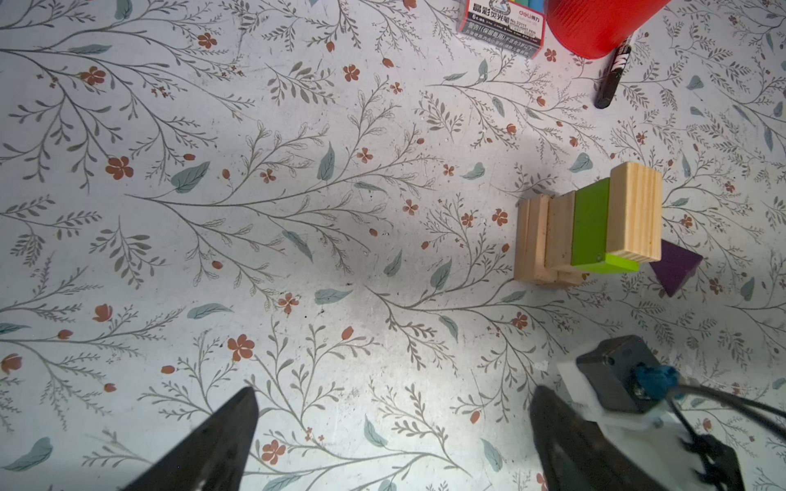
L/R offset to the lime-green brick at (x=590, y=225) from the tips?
Right by 0.150 m

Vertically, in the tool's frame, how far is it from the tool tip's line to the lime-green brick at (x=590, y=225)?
Up by 0.007 m

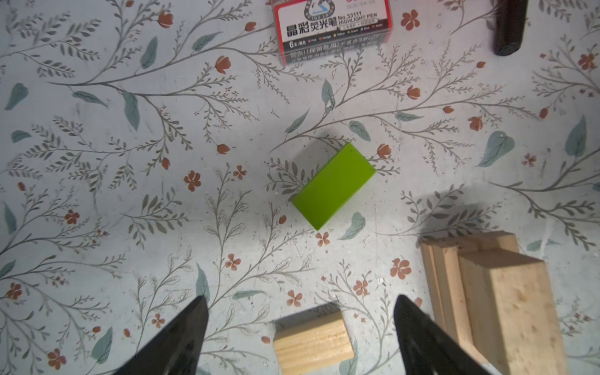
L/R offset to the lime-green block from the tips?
Right by 0.026 m

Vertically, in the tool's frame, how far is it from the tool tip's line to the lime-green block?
Up by 0.018 m

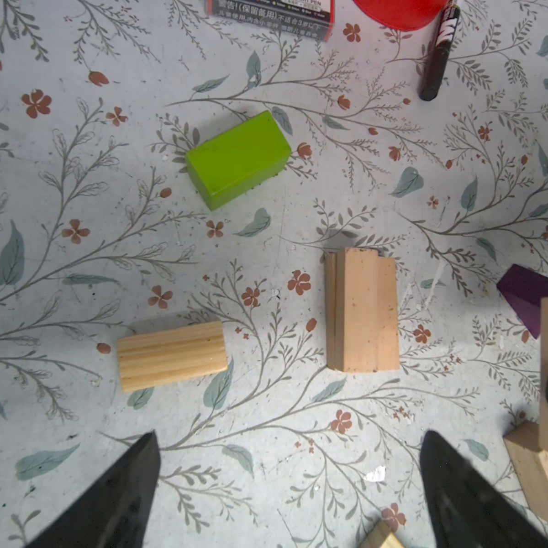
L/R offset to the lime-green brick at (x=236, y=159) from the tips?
Left by 0.030 m

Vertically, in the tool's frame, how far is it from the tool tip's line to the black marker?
Up by 0.127 m

